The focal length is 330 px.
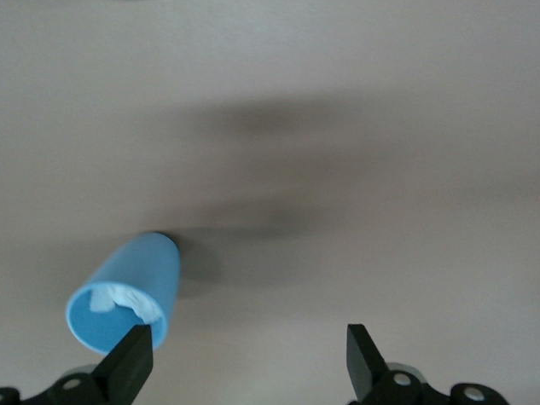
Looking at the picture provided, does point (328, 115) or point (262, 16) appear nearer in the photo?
point (262, 16)

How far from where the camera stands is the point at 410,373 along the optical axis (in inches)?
4.16

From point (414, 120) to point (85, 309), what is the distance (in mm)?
348

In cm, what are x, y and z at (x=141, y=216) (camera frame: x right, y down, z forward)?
(-13.5, 1.5, 34.7)

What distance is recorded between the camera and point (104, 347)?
0.942ft

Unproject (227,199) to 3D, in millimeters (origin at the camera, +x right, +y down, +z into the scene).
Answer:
(-44, -3, 342)

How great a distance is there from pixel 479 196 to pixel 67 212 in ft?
1.426

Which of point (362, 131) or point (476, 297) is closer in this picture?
point (362, 131)

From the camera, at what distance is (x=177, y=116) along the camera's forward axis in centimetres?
30.7

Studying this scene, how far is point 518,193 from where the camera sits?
1.146 feet

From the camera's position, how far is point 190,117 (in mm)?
308

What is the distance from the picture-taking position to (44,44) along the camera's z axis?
28.1 cm

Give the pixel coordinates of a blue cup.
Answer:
[132,292]

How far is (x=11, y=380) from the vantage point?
43.6 cm

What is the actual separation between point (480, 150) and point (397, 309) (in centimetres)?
20.7

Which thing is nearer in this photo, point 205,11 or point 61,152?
point 205,11

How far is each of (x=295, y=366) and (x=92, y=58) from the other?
1.385ft

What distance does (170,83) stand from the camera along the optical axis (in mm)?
296
